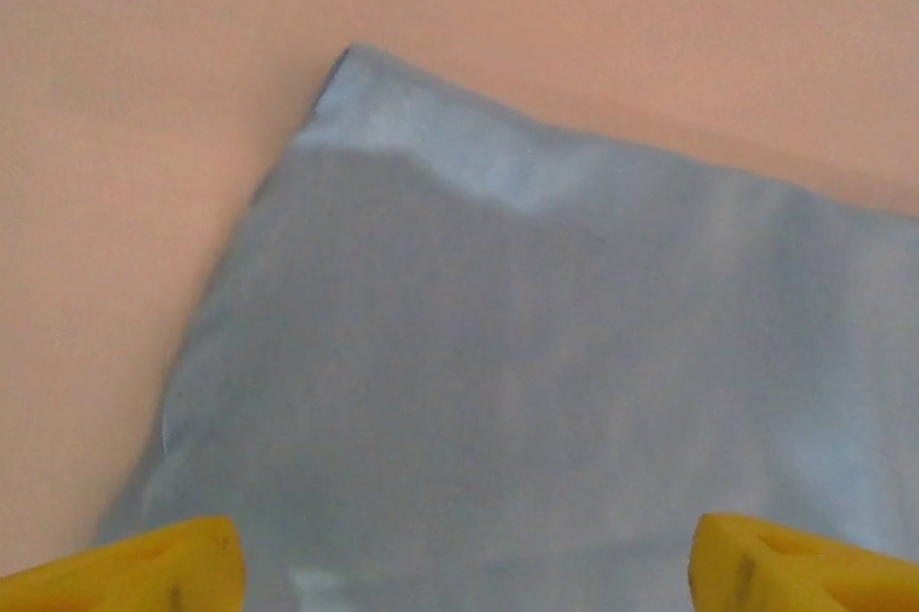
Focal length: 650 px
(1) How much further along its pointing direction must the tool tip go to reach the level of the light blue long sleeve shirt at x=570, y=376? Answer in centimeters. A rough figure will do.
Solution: 9 centimeters
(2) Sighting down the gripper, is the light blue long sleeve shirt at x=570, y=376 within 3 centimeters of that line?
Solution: Nope
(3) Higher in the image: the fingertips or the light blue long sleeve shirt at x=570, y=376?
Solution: The light blue long sleeve shirt at x=570, y=376
